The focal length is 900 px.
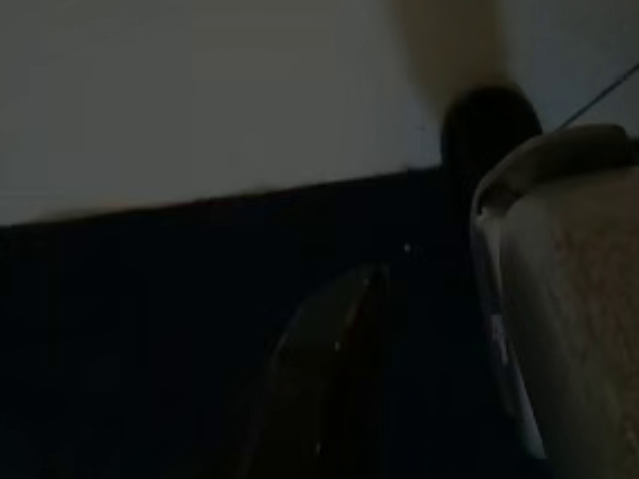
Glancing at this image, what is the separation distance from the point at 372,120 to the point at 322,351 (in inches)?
19.91

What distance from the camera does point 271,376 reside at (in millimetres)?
87

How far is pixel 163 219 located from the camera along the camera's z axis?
604 mm

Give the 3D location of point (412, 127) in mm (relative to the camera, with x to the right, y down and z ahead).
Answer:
(60, -73, 580)

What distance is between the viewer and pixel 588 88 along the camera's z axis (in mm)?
557

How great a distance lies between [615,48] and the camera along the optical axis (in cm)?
54.9

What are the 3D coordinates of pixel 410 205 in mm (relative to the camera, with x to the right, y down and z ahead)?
(58, -21, 571)

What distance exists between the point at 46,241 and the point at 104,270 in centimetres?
4.2

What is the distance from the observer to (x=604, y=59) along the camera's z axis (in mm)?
551

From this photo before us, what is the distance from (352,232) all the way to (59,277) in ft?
0.634

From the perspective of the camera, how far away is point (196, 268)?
1.987 ft

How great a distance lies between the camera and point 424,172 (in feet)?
1.880

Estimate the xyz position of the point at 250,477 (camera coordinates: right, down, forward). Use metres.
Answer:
(-0.005, 0.019, 0.075)

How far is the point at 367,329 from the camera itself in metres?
0.099

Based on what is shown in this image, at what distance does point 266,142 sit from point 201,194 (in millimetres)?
56

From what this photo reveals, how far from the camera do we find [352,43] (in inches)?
22.61

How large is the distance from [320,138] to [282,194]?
44mm
